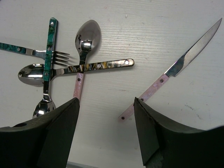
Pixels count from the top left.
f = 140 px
> Given 40 centimeters, is the teal spoon at (48, 52) nearer the camera than that?
A: Yes B: No
A
> Depth to pixel (123, 69), please.
A: 24.3 centimeters B: 5.3 centimeters C: 8.8 centimeters D: 14.6 centimeters
A
> Now find how far the dark patterned spoon at (94, 66) is from the pink-handled knife at (164, 79).
A: 12.0 centimeters B: 26.0 centimeters
A
> How far back from the lens is the pink-handled knife at (164, 79)?
A: 44.4 centimeters B: 6.2 centimeters C: 12.0 centimeters D: 23.1 centimeters
D
> Let me check the distance from the pink-handled spoon at (86, 38) to the teal fork at (31, 52).
A: 5.3 centimeters B: 23.6 centimeters C: 11.2 centimeters
C
